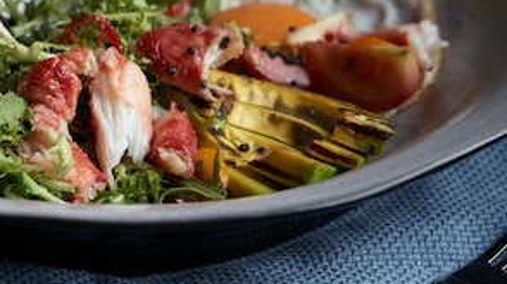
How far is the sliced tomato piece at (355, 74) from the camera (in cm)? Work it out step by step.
Opposite edges: (302, 49), (420, 90)
Actual size ~ 4.6 cm
Size in the image = sqrt((420 - 302)**2 + (90 - 49)**2) = 125 px
Focal length ~ 2300 px
Depth = focal length * actual size / size in the image = 2300 * 4.6 / 125 = 84.6 cm
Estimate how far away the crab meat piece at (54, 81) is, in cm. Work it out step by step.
Opposite edges: (87, 48), (56, 117)
Actual size ~ 2.6 cm
Size in the image = sqrt((87 - 56)**2 + (117 - 48)**2) = 76 px
Depth = focal length * actual size / size in the image = 2300 * 2.6 / 76 = 78.7 cm
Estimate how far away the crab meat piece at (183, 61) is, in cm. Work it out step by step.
Opposite edges: (136, 49), (242, 49)
Actual size ~ 3.8 cm
Size in the image = 242 - 136 = 106 px
Depth = focal length * actual size / size in the image = 2300 * 3.8 / 106 = 82.5 cm
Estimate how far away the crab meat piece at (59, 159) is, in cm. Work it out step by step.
Opposite edges: (31, 117), (105, 185)
Actual size ~ 3.5 cm
Size in the image = sqrt((105 - 31)**2 + (185 - 117)**2) = 100 px
Depth = focal length * actual size / size in the image = 2300 * 3.5 / 100 = 80.5 cm
